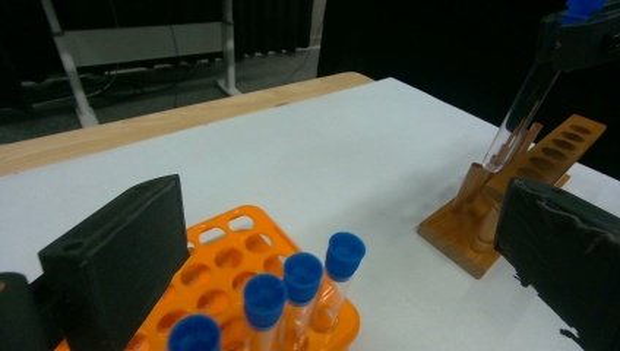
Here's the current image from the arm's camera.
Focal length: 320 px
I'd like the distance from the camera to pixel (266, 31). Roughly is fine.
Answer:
The camera is 2.31 m from pixel (266, 31).
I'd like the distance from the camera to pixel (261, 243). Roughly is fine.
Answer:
The camera is 0.22 m from pixel (261, 243).
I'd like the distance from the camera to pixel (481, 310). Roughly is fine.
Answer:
The camera is 0.25 m from pixel (481, 310).
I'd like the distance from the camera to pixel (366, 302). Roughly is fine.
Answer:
The camera is 0.25 m from pixel (366, 302).
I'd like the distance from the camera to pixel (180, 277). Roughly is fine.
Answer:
The camera is 0.19 m from pixel (180, 277).
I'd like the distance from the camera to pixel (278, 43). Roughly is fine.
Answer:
The camera is 2.43 m from pixel (278, 43).
